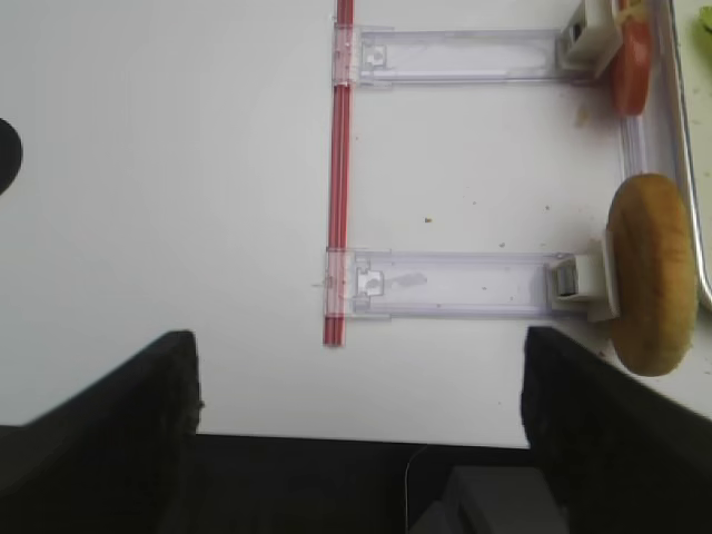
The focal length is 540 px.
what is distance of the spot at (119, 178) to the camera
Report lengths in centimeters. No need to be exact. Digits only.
32

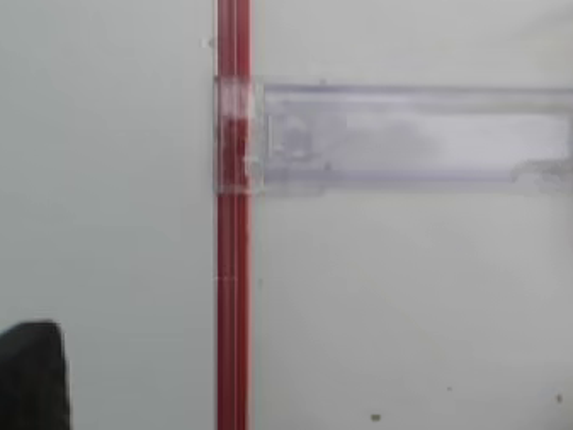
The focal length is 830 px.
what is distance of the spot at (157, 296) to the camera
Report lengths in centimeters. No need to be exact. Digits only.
30

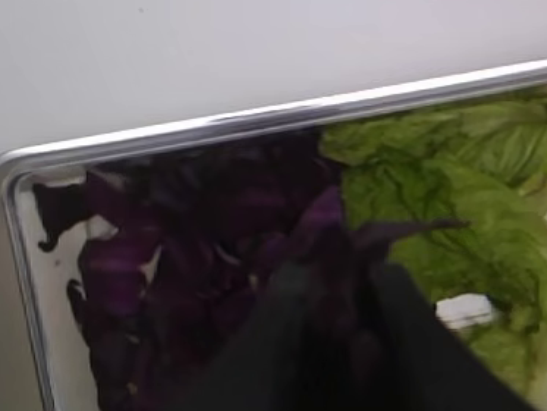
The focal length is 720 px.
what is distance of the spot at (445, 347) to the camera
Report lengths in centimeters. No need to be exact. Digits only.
9

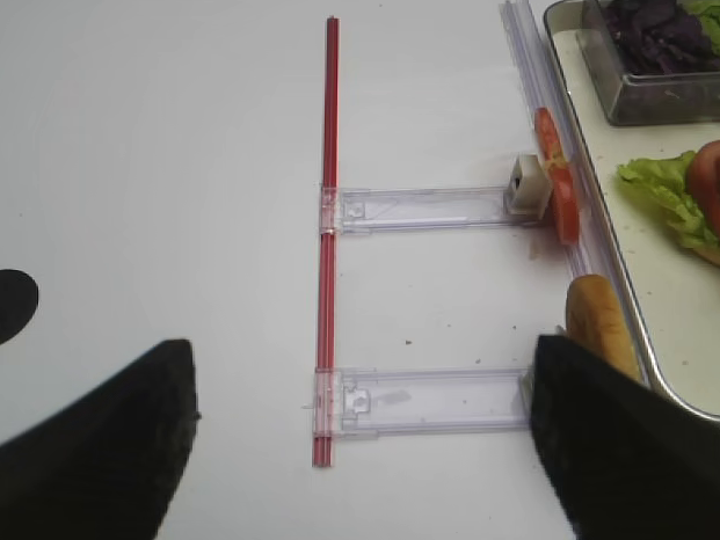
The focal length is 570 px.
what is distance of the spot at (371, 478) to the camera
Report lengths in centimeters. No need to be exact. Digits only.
31

